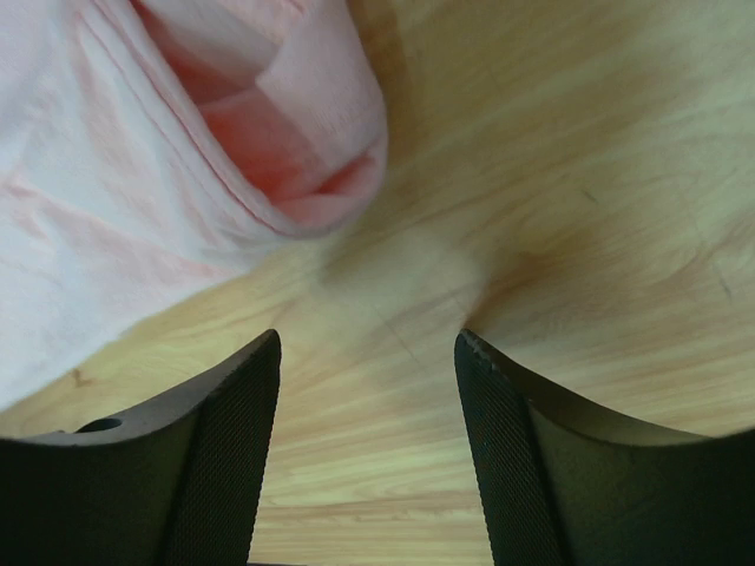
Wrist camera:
### Which direction, left or right, aligns the end effector with the pink cloth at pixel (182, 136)? Format: JSON
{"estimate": "left"}

### Along the direction of approach, how far does the pink cloth lie ahead of the tips, in cm? Format: JSON
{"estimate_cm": 1.6}

